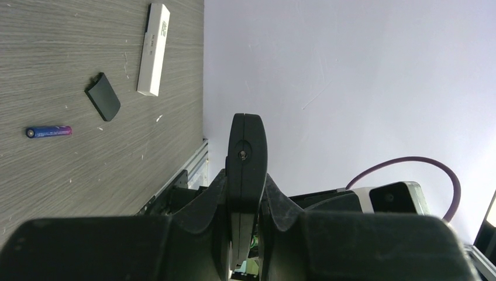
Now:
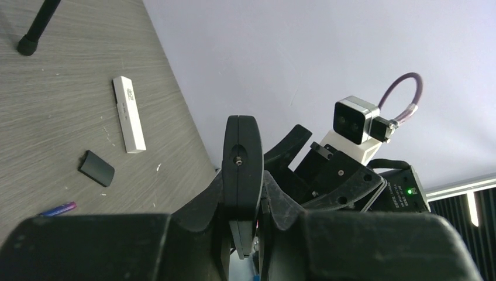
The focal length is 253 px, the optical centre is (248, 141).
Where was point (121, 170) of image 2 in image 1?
[125, 107]
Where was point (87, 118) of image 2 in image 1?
[112, 35]
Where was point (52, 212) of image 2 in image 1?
[44, 132]
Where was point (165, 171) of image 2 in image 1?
[163, 125]
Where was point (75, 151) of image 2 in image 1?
[89, 68]
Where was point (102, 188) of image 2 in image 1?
[101, 121]
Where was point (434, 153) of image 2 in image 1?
hidden
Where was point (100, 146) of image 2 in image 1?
[115, 72]
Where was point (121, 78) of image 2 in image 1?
[162, 6]
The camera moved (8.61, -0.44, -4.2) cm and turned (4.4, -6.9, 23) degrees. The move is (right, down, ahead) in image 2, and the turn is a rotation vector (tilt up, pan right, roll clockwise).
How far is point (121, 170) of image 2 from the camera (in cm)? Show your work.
Same point in image 1: (125, 107)
Lens distortion: small
Corrected for the turn = (125, 107) rotated by (-4.4, 6.9, -23) degrees = (161, 170)
Disparity in x = 161 - 121 = 40 px
Pixels from centre = 161 - 248 = -87 px
Depth = (focal length · move right - pixels from centre · move ahead) / disparity = (253 · 8.61 - (-87) · (-4.2)) / 40 = (2178.33 - 365.4) / 40 = 1812.93 / 40 = 45.3 cm
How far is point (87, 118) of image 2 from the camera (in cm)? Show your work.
Same point in image 1: (112, 35)
Lens distortion: small
Corrected for the turn = (112, 35) rotated by (-4.4, 6.9, -23) degrees = (127, 113)
Disparity in x = 127 - 87 = 40 px
Pixels from centre = 127 - 248 = -121 px
Depth = (focal length · move right - pixels from centre · move ahead) / disparity = (253 · 8.61 - (-121) · (-4.2)) / 40 = (2178.33 - 508.2) / 40 = 1670.13 / 40 = 41.8 cm
